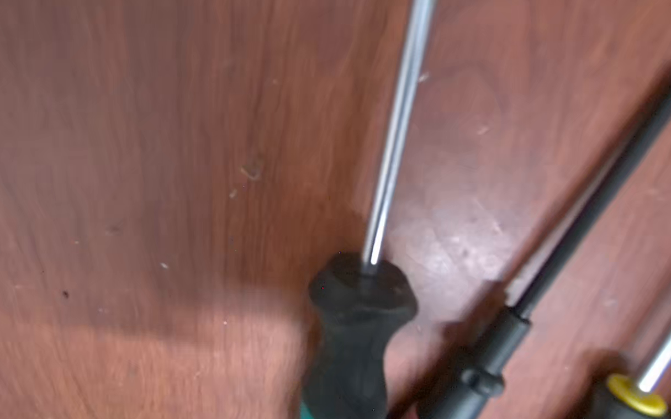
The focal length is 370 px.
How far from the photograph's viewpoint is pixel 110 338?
11.0 cm

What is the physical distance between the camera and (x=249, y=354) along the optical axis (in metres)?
0.116

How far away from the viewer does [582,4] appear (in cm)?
8.6

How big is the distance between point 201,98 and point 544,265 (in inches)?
3.94

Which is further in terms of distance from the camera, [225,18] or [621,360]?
[621,360]

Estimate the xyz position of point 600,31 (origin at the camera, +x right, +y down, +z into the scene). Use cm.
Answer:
(5.7, -3.6, 8.8)

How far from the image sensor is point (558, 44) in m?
0.088

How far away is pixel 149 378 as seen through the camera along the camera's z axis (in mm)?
117

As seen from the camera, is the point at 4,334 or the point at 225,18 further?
the point at 4,334

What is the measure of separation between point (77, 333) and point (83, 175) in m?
0.050

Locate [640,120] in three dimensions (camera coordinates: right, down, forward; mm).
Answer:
(72, -19, 95)

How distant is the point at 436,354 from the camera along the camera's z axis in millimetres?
119

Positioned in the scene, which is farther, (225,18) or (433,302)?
(433,302)

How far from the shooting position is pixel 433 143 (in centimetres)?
9.5

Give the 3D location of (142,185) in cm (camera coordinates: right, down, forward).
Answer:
(-5.0, -0.6, 9.4)

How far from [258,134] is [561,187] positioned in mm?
79

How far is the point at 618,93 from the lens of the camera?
9.3 cm

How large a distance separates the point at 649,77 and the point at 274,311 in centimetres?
10.8

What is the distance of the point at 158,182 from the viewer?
94mm

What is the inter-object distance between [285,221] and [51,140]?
6.1cm

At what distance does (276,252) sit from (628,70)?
93 millimetres
